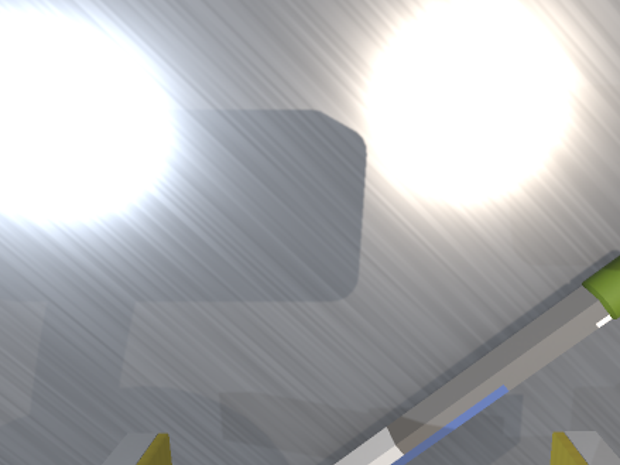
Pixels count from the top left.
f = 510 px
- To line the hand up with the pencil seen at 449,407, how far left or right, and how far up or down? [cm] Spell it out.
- right by two centimetres, up by zero centimetres
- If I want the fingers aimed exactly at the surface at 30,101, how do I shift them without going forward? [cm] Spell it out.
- left by seven centimetres, up by seven centimetres
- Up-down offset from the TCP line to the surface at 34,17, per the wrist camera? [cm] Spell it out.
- up by eight centimetres
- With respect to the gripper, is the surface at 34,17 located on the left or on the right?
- left
